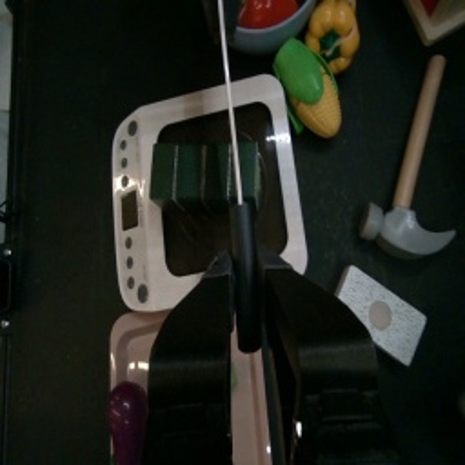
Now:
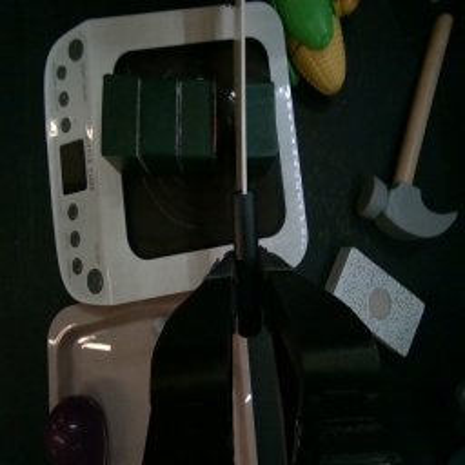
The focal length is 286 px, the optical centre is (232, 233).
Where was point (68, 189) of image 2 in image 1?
[125, 226]
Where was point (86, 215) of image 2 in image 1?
[137, 244]
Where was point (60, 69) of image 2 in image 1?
[123, 143]
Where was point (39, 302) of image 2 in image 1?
[105, 312]
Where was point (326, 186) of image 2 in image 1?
[330, 214]
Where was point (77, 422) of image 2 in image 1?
[128, 401]
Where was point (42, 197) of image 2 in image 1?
[109, 234]
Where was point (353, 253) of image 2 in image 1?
[352, 270]
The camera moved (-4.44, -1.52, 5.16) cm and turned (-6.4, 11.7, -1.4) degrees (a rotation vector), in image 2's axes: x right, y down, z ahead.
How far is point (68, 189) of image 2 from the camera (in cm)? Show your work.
In image 1: (125, 226)
Lens distortion: small, but non-square pixels can throw off triangulation
Estimated depth ≈ 21.7 cm
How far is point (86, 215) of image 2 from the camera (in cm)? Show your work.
In image 1: (137, 244)
Lens distortion: small
Without the rotation = (137, 244) rotated by (6.4, -11.7, 1.4) degrees = (66, 208)
Parallax in x = 66 − 86 = -20 px
Pixels from centre = 66 − 232 = -166 px
Depth = (focal length × move right − pixels from centre × move ahead) / parallax = (286 × (-4.44) − (-166) × 5.16) / (-20) = (-1269.84 − (-856.56)) / (-20) = -413.28 / (-20) = 20.7 cm
